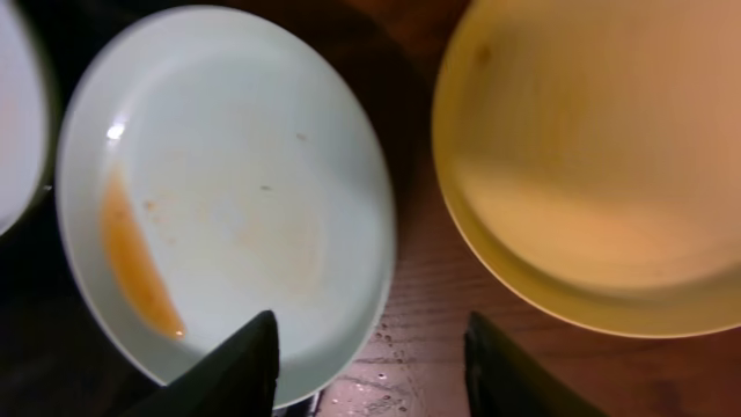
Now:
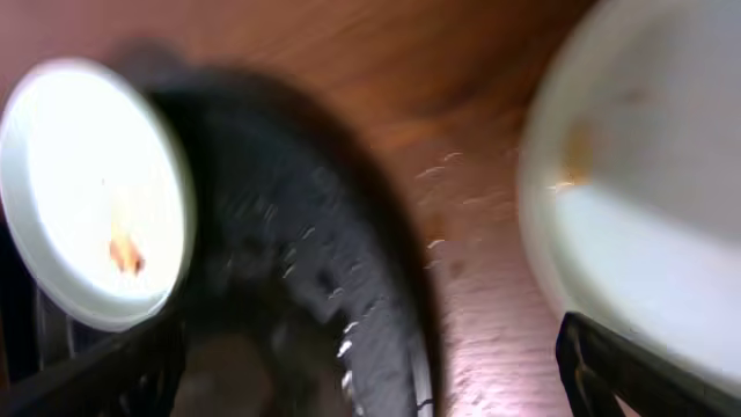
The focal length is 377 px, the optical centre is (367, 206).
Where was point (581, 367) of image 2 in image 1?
on the gripper
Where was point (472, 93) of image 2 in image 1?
[390, 19]
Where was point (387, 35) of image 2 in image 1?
out of view
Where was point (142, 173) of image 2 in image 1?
out of view
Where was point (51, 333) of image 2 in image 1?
out of view
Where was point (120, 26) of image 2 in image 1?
out of view
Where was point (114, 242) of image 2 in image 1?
out of view
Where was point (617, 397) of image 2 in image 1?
on the gripper
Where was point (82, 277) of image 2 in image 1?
out of view
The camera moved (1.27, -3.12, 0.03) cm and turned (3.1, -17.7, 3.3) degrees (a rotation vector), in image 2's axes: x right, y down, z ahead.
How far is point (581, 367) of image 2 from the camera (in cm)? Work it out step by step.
Match in image 1: it moves with the camera, so can't triangulate
Depth by eye ≈ 8.6 cm
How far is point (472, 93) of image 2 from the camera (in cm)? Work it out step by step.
Match in image 1: (390, 19)
Lens distortion: small
With the camera's turn undone = (390, 19) rotated by (-3.1, 17.7, -3.3) degrees = (500, 28)
Shift in y = 28 − 93 = -65 px
Pixels from centre = 28 − 206 = -178 px
Depth = (focal length × move down − pixels from centre × move ahead) / shift = (377 × (-3.12) − (-178) × 0.03) / (-65) = (-1176.24 − (-5.34)) / (-65) = -1170.9 / (-65) = 18.0 cm
